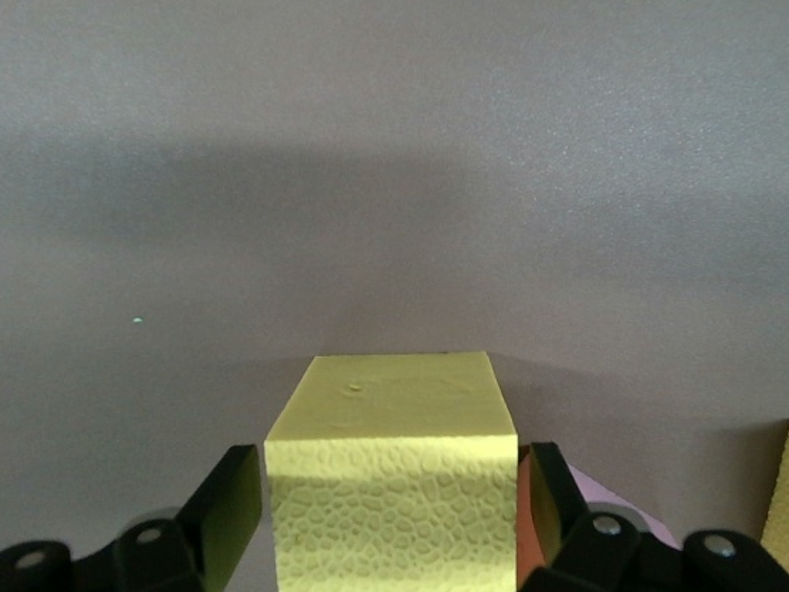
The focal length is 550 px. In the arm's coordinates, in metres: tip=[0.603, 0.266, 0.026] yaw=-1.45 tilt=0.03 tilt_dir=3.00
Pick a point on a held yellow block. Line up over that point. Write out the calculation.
Held yellow block: at (392, 466)
Where the gripper would land: (394, 460)
Gap right in the image ~ 0.002 m
Gap up in the image ~ 0.016 m
Image right, in the arm's axes = (cos(yaw), sin(yaw)) = (cos(-1.45), sin(-1.45)) = (0.121, -0.993)
Image up, in the arm's axes = (-sin(yaw), cos(yaw)) = (0.993, 0.121)
Move = gap right * image right + gap up * image up = 0.002 * (0.121, -0.993) + 0.016 * (0.993, 0.121) = (0.016, 0.000) m
Target = tip + move = (0.603, 0.266) + (0.016, 0.000) = (0.619, 0.266) m
Length of the move = sqrt(0.016**2 + 0.000**2) = 0.016 m
Lined up before moving (within 0.02 m)? 0.016 < 0.02, so yes
